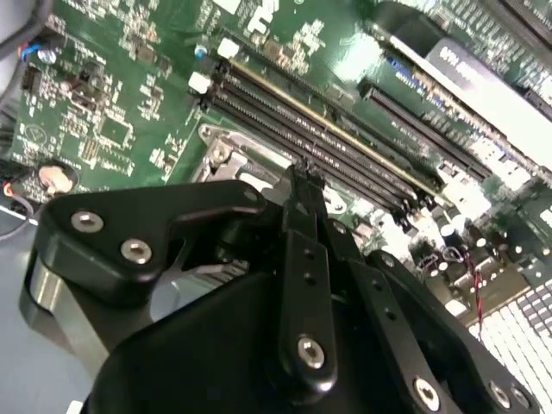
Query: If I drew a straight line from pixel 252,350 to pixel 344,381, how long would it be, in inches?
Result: Around 0.8 in
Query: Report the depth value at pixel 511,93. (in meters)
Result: Around 0.107 m
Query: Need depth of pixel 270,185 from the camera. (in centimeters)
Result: Around 20.5 cm
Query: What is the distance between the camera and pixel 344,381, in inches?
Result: Around 2.7 in
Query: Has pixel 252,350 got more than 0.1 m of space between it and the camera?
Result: No
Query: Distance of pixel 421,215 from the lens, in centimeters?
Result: Around 20.2 cm
